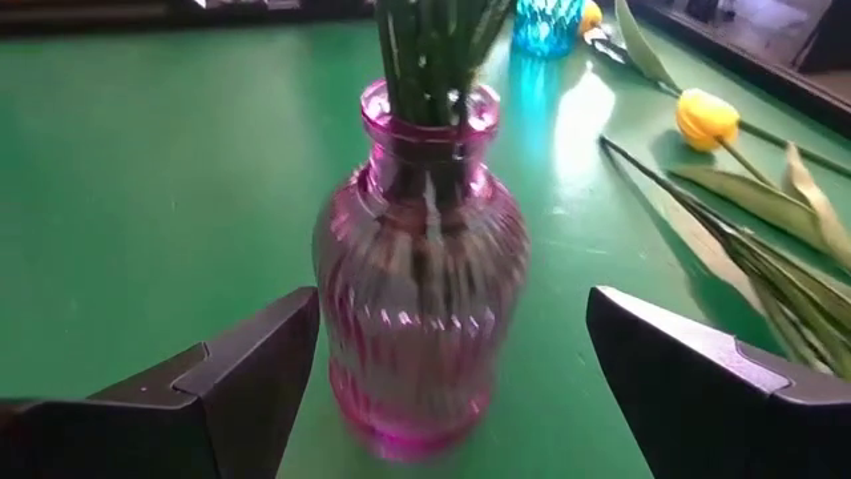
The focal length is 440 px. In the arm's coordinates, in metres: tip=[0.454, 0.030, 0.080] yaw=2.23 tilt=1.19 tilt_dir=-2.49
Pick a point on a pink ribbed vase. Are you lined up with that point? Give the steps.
Pink ribbed vase: at (423, 313)
Going straight down, the gripper lands at: (465, 311)
Offset right in the picture: about -0.011 m
Offset up in the picture: about -0.001 m
Picture right, in the arm's axes = (cos(yaw), sin(yaw)) = (cos(2.23), sin(2.23)) = (-0.612, 0.790)
Picture up, in the arm's axes = (-sin(yaw), cos(yaw)) = (-0.790, -0.612)
Move = offset right * picture right + offset up * picture up = -0.011 * (-0.612, 0.790) + (-0.001) * (-0.790, -0.612) = (0.008, -0.008) m
Target = tip + move = (0.454, 0.030) + (0.008, -0.008) = (0.462, 0.022) m
Distance to move = sqrt(0.008^2 + (-0.008)^2) = 0.011 m
Lined up (within 0.02 m)? 0.011 < 0.02, so yes
